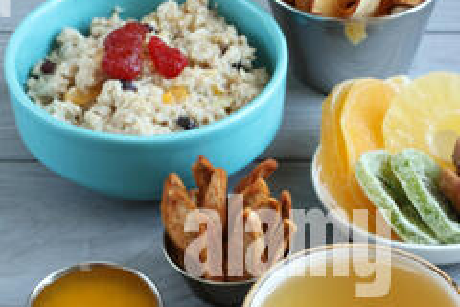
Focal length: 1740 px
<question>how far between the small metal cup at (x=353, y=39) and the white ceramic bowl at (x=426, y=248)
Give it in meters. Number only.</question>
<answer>0.156</answer>
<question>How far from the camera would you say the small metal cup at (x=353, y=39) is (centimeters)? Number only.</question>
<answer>95.7</answer>
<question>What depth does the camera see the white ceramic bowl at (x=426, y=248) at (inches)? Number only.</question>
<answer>33.8</answer>
